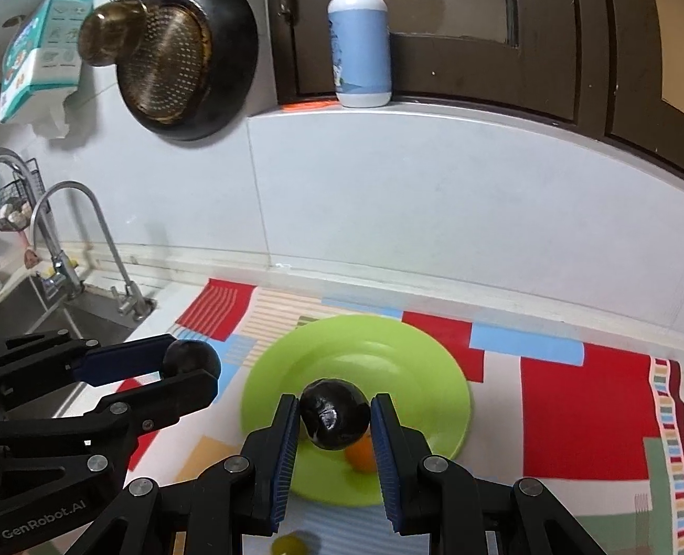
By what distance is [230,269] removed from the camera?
449 mm

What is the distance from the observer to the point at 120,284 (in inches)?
20.48

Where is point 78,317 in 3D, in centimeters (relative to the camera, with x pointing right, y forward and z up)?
(-51.5, 47.5, -6.0)

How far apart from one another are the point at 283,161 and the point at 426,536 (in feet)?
1.29

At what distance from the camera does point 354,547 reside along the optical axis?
181 mm

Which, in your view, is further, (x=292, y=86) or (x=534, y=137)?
(x=292, y=86)

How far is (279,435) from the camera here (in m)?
0.09

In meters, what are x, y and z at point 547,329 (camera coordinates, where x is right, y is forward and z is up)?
(0.251, 0.333, -0.056)

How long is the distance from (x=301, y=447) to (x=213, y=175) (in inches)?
13.43

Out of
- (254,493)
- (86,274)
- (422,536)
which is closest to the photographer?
(254,493)

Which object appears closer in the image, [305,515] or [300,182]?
[305,515]

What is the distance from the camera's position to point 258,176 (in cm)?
36.8

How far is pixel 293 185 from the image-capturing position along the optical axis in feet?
1.19

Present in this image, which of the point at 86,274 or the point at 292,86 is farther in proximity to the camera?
the point at 86,274

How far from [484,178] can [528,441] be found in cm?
26.0

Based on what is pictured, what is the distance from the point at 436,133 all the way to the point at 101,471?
0.33 metres

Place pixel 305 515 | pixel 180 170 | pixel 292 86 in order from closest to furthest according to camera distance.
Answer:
pixel 305 515, pixel 292 86, pixel 180 170

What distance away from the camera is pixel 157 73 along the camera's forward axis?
26.9 centimetres

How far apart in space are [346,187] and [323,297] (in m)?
0.15

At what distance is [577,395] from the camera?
275 millimetres

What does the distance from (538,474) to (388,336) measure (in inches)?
8.68

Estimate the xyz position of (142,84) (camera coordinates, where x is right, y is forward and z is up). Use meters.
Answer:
(-0.232, 0.281, 0.241)

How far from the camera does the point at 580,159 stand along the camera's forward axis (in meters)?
0.24
